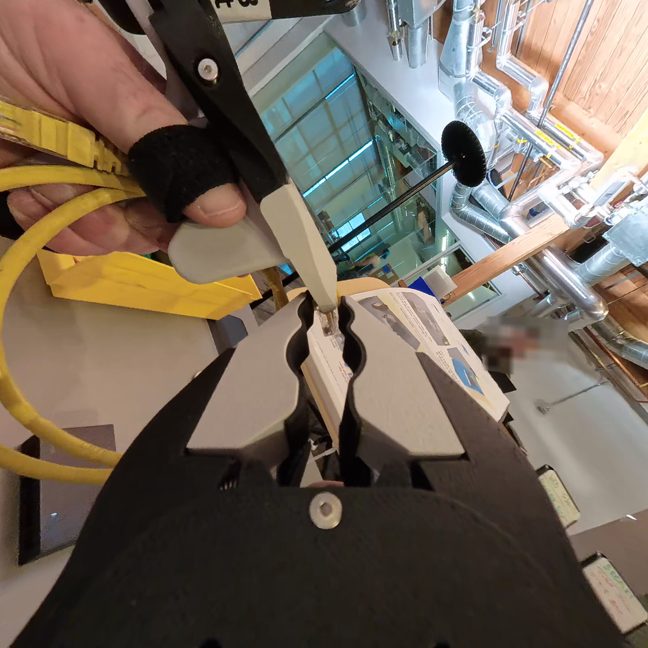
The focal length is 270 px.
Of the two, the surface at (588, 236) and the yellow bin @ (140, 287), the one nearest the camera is the yellow bin @ (140, 287).
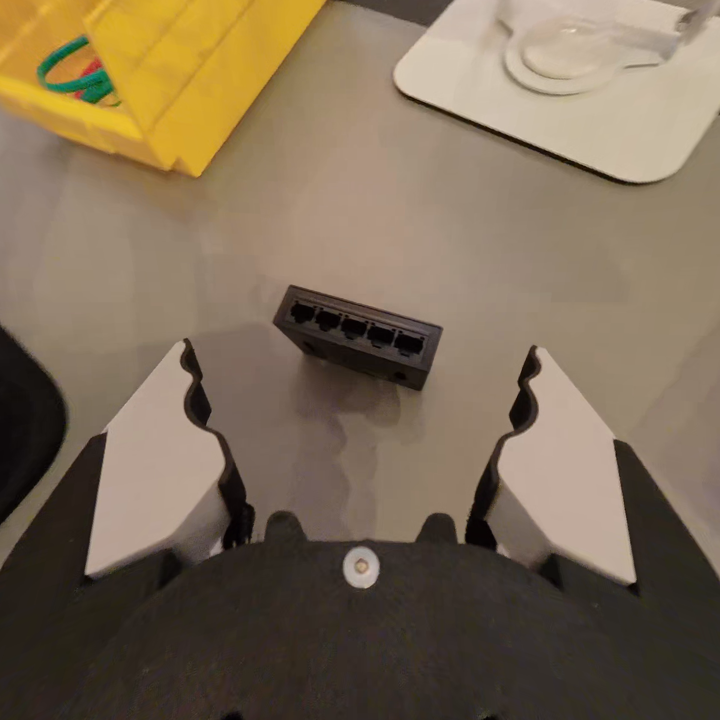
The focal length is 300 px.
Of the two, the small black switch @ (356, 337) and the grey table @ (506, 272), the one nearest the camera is the small black switch.
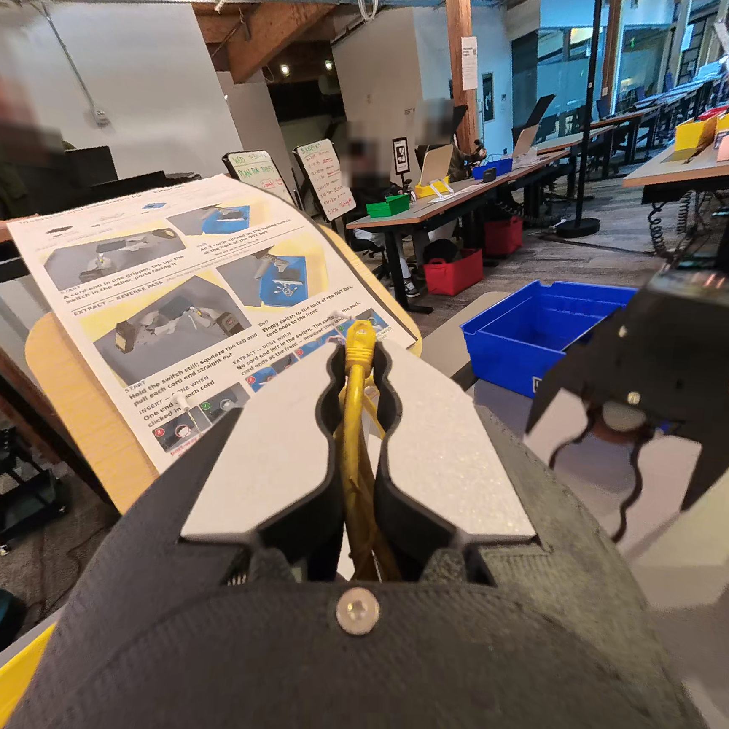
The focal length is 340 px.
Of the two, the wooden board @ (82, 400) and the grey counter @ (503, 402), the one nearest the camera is the wooden board.
